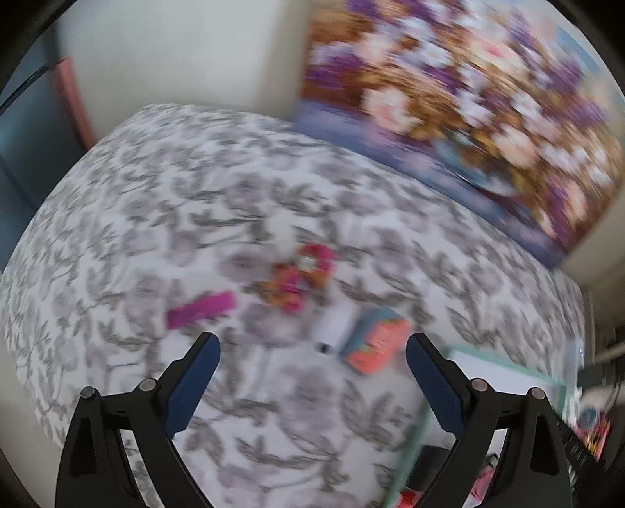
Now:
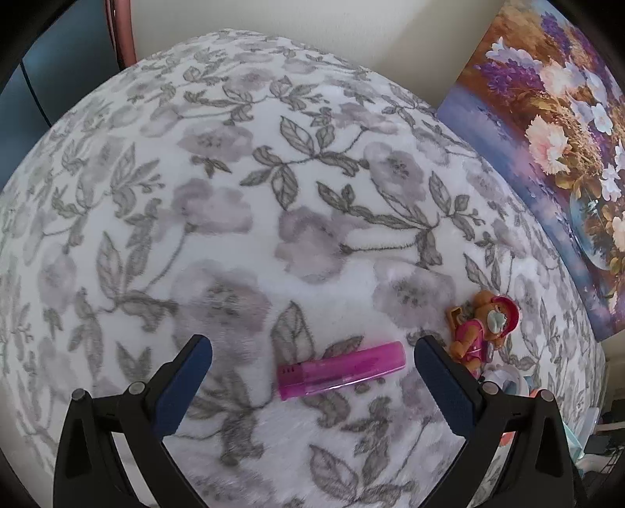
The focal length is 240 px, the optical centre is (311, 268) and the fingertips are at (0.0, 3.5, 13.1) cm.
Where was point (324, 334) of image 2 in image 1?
[190, 293]
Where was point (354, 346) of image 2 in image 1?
[204, 296]
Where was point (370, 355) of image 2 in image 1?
[211, 300]
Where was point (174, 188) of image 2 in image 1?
[122, 236]
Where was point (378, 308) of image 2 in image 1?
[220, 273]
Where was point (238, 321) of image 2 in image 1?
[150, 293]
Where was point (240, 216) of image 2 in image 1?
[151, 243]
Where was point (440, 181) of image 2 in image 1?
[282, 182]
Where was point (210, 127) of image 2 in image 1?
[136, 196]
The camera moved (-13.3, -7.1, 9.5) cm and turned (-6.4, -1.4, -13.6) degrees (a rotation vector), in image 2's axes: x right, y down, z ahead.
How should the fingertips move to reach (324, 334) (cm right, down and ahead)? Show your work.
In image 1: (190, 293)
Lens distortion: too large to triangulate
Estimated depth: about 14.4 cm
Right of the camera = (x - centre x) * depth / focal length = (324 - 311) * 14.4 / 240 = 0.8 cm
Down from the camera = (y - centre y) * depth / focal length = (334 - 268) * 14.4 / 240 = 4.0 cm
Offset = (right, down, depth) - fingertips = (0.8, 4.0, 14.4) - (0.0, 3.5, 13.1) = (0.8, 0.5, 1.3) cm
Would the fingertips close on that exact spot? maybe
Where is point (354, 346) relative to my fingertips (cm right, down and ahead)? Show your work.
In image 1: (204, 296)
Lens distortion: too large to triangulate
Estimated depth: about 14.4 cm
Right of the camera: about 2.7 cm
Down from the camera: about 4.9 cm
Offset = (right, down, depth) - fingertips = (2.7, 4.9, 14.4) - (0.0, 3.5, 13.1) = (2.7, 1.4, 1.3) cm
Would the fingertips close on that exact spot? maybe
